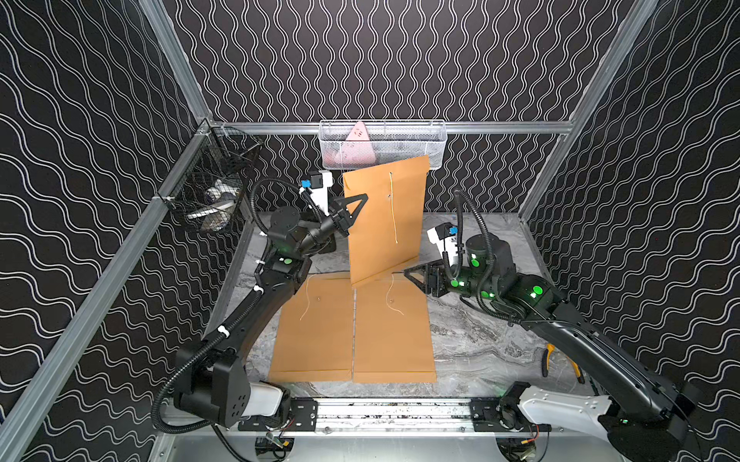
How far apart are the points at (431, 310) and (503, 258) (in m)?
0.533
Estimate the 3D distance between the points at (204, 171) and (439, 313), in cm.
90.8
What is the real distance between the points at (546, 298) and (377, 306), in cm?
56.7
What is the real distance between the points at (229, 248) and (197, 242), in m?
0.212
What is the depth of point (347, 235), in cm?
62.5
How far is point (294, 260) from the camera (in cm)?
59.5
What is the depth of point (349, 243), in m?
0.705
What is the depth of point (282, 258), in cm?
59.8
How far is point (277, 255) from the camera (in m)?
0.609
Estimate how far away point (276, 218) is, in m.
0.548
